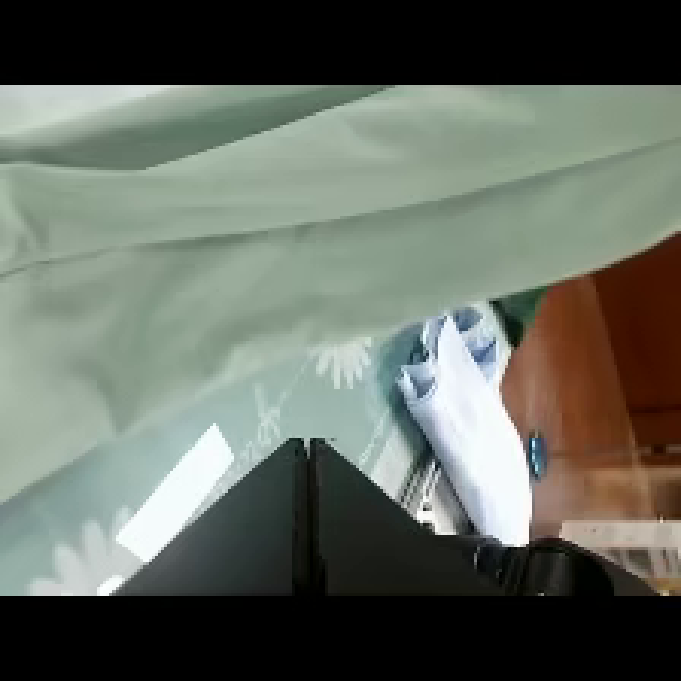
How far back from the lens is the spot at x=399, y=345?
about 72.1 centimetres

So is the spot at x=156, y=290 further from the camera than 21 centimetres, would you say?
yes

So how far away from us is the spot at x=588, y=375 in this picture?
about 130.8 centimetres

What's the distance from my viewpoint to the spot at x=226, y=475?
about 47.7 centimetres

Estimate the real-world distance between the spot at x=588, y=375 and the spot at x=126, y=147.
about 106.7 centimetres

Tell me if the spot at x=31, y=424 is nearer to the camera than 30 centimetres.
no

